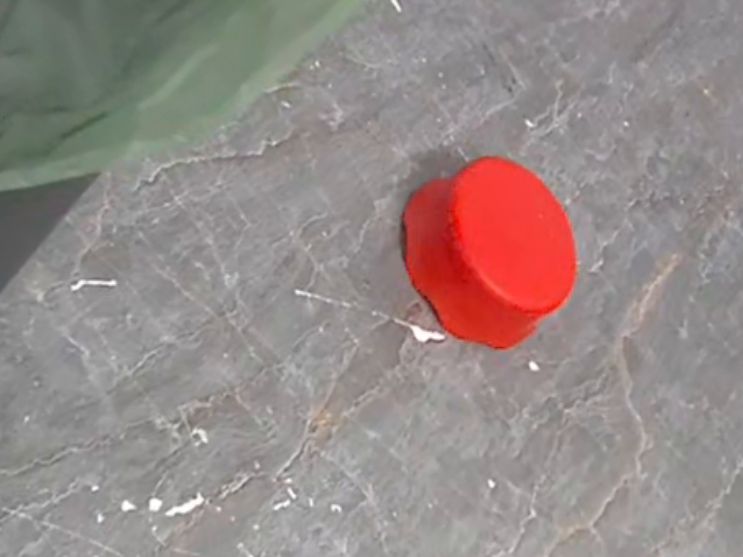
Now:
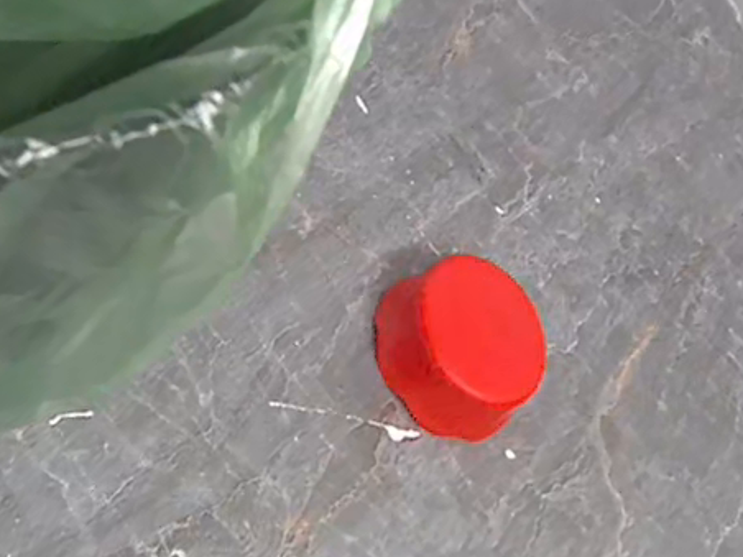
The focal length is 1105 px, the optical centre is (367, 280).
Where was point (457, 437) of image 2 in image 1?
[483, 343]
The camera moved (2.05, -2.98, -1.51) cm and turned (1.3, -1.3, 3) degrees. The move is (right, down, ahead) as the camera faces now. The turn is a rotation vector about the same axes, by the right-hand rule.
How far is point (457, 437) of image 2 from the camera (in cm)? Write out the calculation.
In image 1: (483, 343)
Lens distortion: small, but non-square pixels can throw off triangulation
Depth by eye ~ 46.1 cm
